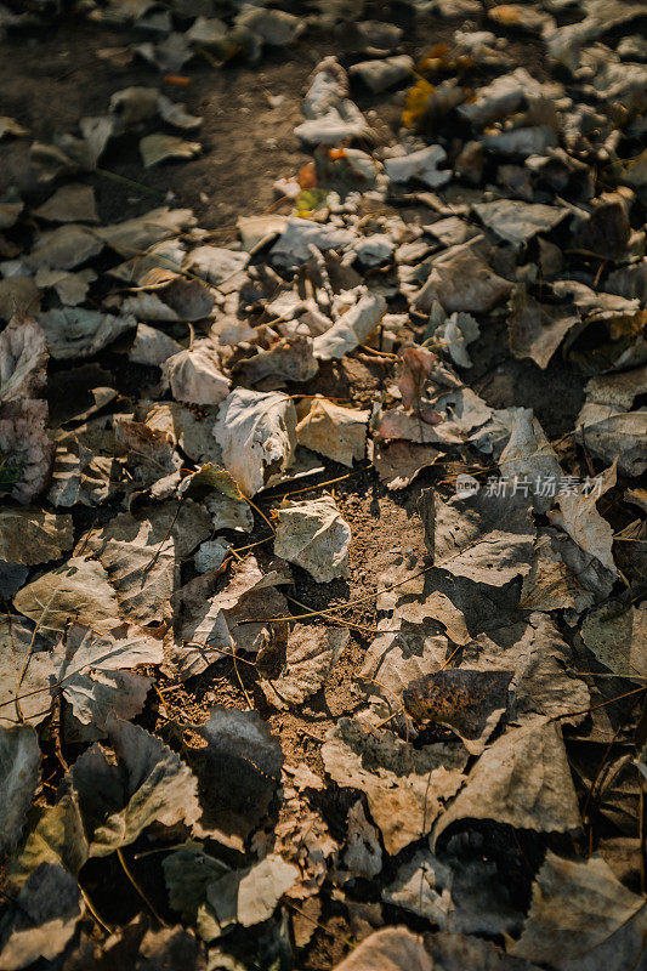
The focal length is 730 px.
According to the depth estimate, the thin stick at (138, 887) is 28 cm from the camera.
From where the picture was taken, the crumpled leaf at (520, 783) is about 28 cm away.
